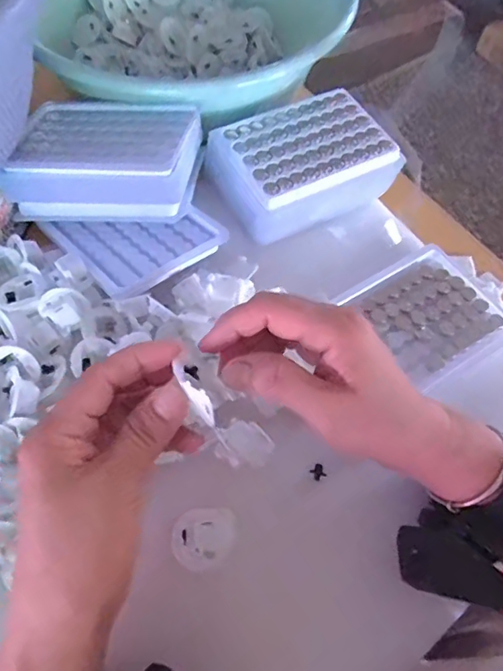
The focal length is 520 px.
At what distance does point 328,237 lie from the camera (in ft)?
1.33

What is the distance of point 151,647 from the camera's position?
0.892ft

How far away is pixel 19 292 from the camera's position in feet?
1.15

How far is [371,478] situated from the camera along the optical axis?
0.32 metres

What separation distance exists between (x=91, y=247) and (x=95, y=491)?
21.0 centimetres

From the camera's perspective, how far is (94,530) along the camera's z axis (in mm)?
221

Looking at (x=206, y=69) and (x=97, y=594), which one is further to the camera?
(x=206, y=69)

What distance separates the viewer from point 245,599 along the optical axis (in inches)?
11.80

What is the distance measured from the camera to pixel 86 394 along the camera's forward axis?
0.24m

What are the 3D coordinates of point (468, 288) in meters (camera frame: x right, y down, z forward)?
(0.161, -0.035, 0.387)

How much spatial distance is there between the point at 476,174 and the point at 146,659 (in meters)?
1.51

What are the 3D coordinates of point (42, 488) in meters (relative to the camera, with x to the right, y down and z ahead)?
(-0.089, 0.065, 0.223)

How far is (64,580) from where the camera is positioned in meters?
0.21

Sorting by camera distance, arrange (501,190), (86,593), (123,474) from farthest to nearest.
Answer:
(501,190) > (123,474) > (86,593)

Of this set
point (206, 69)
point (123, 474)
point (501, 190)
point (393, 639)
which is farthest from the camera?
point (501, 190)

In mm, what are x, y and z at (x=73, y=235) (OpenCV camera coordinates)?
(-133, -75, 392)

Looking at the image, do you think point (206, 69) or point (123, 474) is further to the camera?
point (206, 69)

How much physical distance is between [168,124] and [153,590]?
308 millimetres

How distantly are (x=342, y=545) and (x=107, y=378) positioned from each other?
17.6 cm

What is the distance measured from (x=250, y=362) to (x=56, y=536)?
11.5 centimetres

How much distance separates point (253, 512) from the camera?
31.9cm

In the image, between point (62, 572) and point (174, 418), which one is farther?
point (174, 418)

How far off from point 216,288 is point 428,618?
24.0 centimetres
